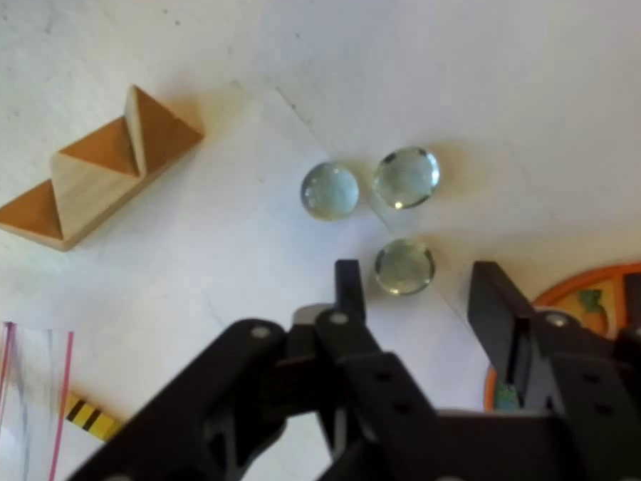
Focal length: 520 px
1. Not the pixel distance, the real one: how far is the counter at [570, 107] from the surface at [300, 26] (mm)?
Roughly 82 millimeters.
2. How far back from the lens is the surface at [225, 78] (mm)?
Looks like 156 millimeters.
3. How far into the scene is the surface at [162, 244], counting from the camera (mm)?
Roughly 173 millimeters from the viewpoint.
4. Depth of the counter at [570, 107] from the viewer (mm)?
Depth: 154 millimeters.
5. Give me the depth of the surface at [564, 39]. [mm]
149 millimeters, roughly.
6. So how far is the surface at [162, 244] from the surface at [564, 39] (mm)?
roughly 137 millimeters
7. distance camera the surface at [370, 57]
[mm]
Maybe 153 millimeters.
8. What's the 3D distance the surface at [65, 179] to the surface at [61, 6] (mm)?
Somewhere around 52 millimeters.
